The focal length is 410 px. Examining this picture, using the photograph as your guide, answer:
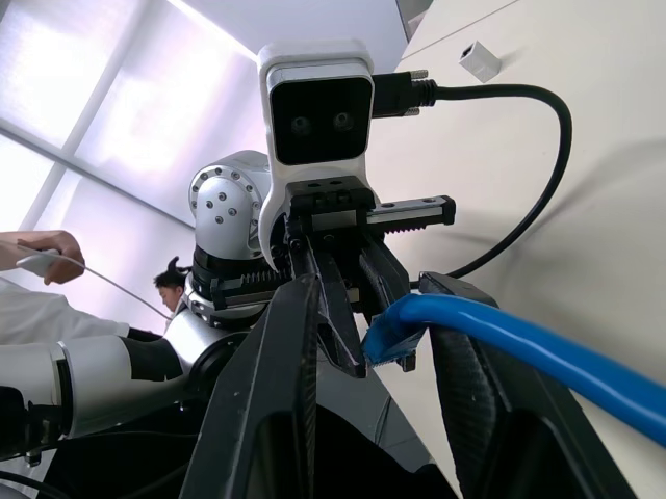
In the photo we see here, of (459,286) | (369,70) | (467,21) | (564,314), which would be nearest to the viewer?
(459,286)

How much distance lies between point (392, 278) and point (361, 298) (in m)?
0.029

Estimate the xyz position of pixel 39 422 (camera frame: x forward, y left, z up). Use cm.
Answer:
(23.7, 17.0, -10.2)

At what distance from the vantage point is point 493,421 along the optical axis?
2.42 inches

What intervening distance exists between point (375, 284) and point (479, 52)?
1.103ft

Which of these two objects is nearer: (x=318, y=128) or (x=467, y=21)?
(x=318, y=128)

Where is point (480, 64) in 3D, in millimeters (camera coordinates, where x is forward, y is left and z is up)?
(396, -147, 179)

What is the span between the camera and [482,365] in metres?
0.063

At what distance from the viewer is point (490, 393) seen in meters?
0.062

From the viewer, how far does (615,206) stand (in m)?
0.219

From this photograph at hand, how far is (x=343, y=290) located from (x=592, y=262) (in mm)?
158

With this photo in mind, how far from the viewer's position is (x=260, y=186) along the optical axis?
255 millimetres

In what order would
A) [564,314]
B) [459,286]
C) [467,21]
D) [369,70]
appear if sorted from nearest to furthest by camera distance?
[459,286] → [369,70] → [564,314] → [467,21]

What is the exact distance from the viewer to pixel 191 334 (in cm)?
30.0

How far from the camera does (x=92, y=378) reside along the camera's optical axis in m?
0.258

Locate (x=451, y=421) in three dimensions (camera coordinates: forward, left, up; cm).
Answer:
(7.8, -2.3, -3.3)

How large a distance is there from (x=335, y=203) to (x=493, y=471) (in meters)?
0.119

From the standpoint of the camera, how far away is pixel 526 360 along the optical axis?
0.057m

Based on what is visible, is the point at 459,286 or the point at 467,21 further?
the point at 467,21

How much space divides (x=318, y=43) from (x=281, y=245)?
0.087 meters

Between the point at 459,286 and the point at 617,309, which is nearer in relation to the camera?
the point at 459,286

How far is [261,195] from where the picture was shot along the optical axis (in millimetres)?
254

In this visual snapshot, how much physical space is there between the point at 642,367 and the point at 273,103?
190mm
